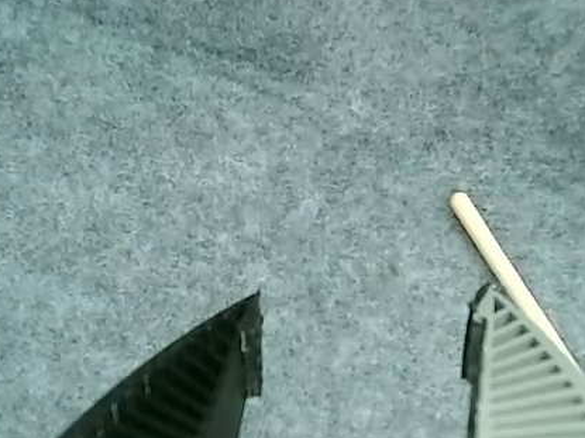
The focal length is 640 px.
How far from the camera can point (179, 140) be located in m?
0.187

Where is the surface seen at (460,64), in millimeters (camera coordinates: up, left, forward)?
(44, -47, 180)

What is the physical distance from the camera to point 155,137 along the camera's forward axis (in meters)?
0.187

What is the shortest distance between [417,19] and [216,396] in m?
0.123

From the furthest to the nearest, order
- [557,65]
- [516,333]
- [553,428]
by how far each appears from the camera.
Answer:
[557,65], [516,333], [553,428]

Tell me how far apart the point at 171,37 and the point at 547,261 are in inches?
5.01

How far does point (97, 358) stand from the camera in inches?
7.83

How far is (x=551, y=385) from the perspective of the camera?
0.103m

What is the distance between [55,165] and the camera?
7.49 inches

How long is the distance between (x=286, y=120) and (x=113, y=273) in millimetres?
70

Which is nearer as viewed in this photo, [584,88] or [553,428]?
[553,428]

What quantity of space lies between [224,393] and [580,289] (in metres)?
0.126

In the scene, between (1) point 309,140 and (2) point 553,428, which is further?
(1) point 309,140

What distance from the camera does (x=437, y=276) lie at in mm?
189

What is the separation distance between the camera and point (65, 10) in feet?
0.600

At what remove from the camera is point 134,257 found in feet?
0.634

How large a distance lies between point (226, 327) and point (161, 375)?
0.019 meters

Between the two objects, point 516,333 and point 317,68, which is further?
point 317,68

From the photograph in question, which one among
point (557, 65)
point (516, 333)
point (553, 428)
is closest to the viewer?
point (553, 428)

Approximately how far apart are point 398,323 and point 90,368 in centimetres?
9.6

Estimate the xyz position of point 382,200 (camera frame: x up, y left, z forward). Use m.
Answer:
(0.005, -0.026, 0.187)

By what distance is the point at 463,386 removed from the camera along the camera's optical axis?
193mm

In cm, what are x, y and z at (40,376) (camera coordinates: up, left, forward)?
(-4.9, 7.9, 20.1)
